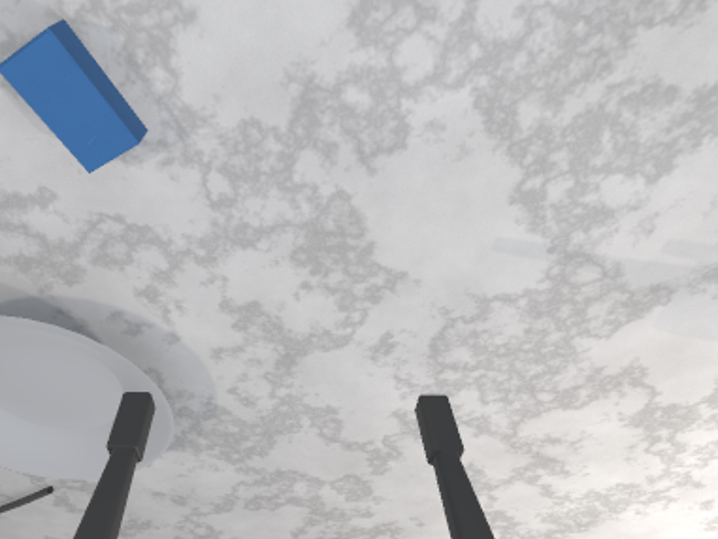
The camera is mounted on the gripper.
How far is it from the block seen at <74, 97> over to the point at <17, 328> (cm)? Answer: 16.4cm
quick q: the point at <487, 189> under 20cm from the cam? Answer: no
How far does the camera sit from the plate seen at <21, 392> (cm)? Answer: 30.1cm
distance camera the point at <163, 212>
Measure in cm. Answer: 23.1cm
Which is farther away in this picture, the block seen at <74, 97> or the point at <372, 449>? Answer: the point at <372, 449>
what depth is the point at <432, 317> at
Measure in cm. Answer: 30.0cm
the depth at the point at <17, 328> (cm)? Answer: 25.5cm
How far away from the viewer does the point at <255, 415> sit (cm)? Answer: 34.8cm
